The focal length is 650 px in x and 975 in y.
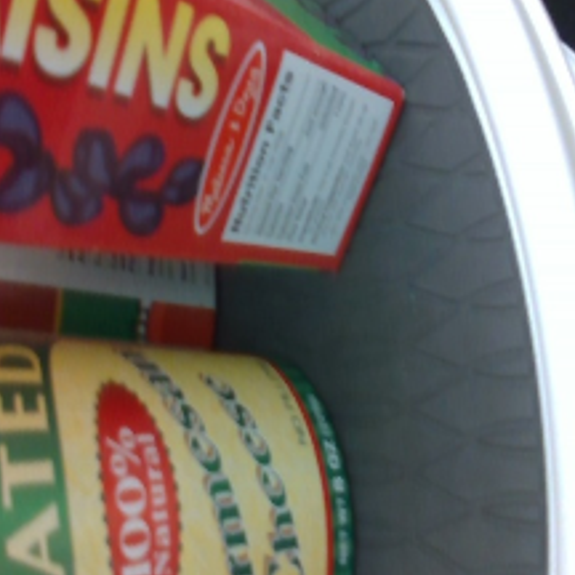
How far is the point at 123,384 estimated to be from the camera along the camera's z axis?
12.9 cm

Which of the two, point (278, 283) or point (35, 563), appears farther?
point (278, 283)

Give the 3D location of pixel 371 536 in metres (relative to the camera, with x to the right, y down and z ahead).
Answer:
(0.021, 0.041, 0.161)

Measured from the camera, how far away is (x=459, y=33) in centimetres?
15.1

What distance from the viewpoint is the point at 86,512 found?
112 mm

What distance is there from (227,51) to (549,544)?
91mm

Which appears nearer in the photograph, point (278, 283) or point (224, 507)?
point (224, 507)

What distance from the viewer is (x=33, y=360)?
0.397 feet

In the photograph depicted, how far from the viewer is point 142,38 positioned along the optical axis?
0.108 m

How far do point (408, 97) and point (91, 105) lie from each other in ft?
0.265

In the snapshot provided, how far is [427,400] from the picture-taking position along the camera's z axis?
153 millimetres

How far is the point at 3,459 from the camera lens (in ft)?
0.348

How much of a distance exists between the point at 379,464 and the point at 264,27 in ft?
0.253

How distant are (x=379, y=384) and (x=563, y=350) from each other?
0.044 m

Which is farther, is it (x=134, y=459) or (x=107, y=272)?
(x=107, y=272)

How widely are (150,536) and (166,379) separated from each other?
1.01 inches

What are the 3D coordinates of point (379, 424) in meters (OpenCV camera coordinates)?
(0.023, 0.023, 0.161)

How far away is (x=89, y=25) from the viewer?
102 mm

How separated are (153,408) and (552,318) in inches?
3.24

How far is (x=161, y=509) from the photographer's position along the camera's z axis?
0.122 meters

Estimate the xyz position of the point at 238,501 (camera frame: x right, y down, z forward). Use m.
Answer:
(-0.010, 0.030, 0.136)
